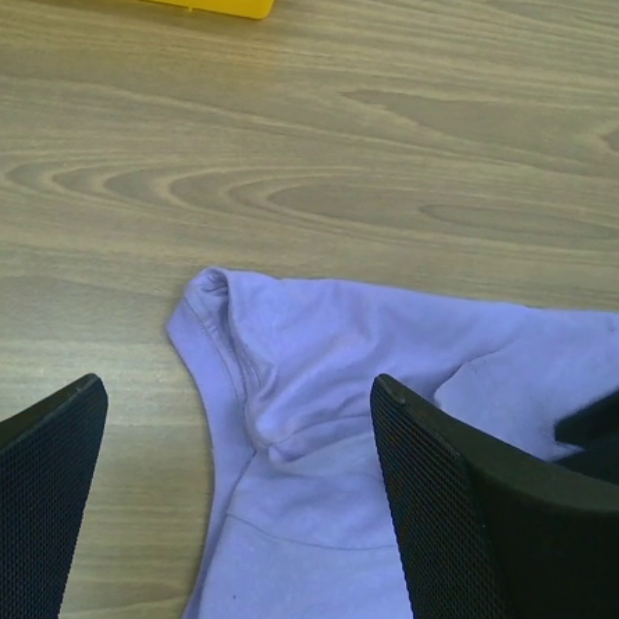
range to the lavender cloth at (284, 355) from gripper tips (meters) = 0.14
